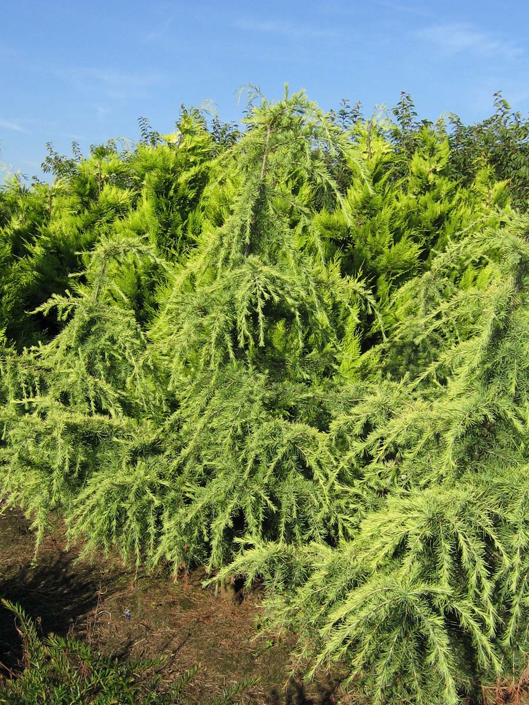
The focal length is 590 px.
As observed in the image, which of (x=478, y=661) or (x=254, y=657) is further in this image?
(x=254, y=657)

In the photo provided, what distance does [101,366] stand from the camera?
368cm

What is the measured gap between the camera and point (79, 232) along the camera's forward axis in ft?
21.1

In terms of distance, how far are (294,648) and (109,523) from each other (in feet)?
4.09

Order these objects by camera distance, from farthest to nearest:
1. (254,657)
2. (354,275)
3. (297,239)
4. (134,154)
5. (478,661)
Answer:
1. (134,154)
2. (354,275)
3. (297,239)
4. (254,657)
5. (478,661)

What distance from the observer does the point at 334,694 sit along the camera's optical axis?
278cm

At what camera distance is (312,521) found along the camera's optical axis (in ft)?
10.5

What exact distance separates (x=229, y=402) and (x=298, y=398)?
423 mm

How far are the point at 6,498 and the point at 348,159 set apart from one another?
4.01 m

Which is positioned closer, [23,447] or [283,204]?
[23,447]

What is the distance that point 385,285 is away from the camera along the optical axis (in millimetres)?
5387

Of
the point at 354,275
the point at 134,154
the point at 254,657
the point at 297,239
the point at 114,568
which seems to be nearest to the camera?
the point at 254,657

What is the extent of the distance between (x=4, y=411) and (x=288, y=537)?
6.15 feet

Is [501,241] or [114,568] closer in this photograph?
[501,241]

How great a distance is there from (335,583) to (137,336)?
1878 millimetres

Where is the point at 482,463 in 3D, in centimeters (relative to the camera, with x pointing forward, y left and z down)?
(283, -105, 53)

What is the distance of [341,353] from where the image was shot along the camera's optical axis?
4.43 m

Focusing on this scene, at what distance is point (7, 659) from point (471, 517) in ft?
7.77

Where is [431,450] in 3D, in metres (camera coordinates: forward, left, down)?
(2.94, -0.83, 0.49)

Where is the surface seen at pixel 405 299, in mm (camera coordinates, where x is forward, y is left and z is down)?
(5035, -1207, -454)

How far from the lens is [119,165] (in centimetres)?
643

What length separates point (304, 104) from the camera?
3.16 metres

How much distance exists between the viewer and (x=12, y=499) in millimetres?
3607
